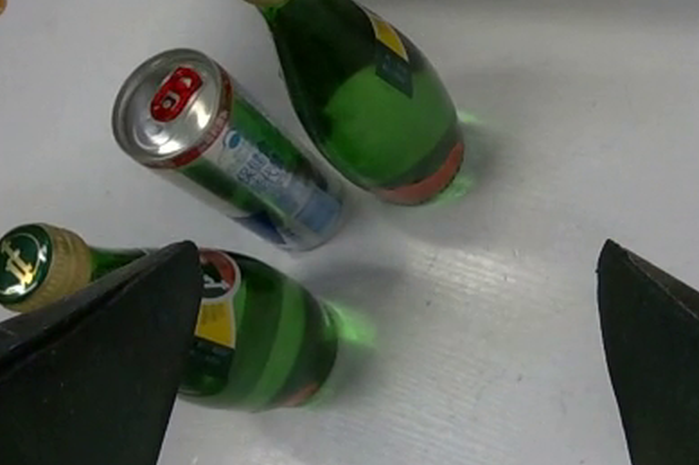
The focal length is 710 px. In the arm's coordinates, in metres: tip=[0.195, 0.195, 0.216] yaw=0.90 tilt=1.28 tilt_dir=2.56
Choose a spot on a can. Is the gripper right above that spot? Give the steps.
Can: at (184, 117)
Going straight down, the gripper lands at: (546, 374)
Offset right in the image ≈ -0.119 m
Offset up in the image ≈ 0.088 m
Image right, in the arm's axes = (cos(yaw), sin(yaw)) = (cos(0.90), sin(0.90)) = (0.622, 0.783)
Image up, in the arm's axes = (-sin(yaw), cos(yaw)) = (-0.783, 0.622)
Move = offset right · image right + offset up · image up = -0.119 · (0.622, 0.783) + 0.088 · (-0.783, 0.622) = (-0.143, -0.038) m
Target = tip + move = (0.195, 0.195) + (-0.143, -0.038) = (0.052, 0.157) m
Distance to move = √((-0.143)² + (-0.038)²) = 0.148 m
Lined up (within 0.02 m)? 0.148 ≥ 0.02, so no
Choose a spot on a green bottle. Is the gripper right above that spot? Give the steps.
Green bottle: at (376, 112)
Going straight down, the gripper lands at: (546, 374)
Offset right in the image ≈ -0.049 m
Offset up in the image ≈ 0.095 m
Image right, in the arm's axes = (cos(yaw), sin(yaw)) = (cos(0.90), sin(0.90)) = (0.622, 0.783)
Image up, in the arm's axes = (-sin(yaw), cos(yaw)) = (-0.783, 0.622)
Move = offset right · image right + offset up · image up = -0.049 · (0.622, 0.783) + 0.095 · (-0.783, 0.622) = (-0.105, 0.021) m
Target = tip + move = (0.195, 0.195) + (-0.105, 0.021) = (0.090, 0.216) m
Distance to move = √((-0.105)² + 0.021²) = 0.107 m
Lined up (within 0.02 m)? 0.107 ≥ 0.02, so no
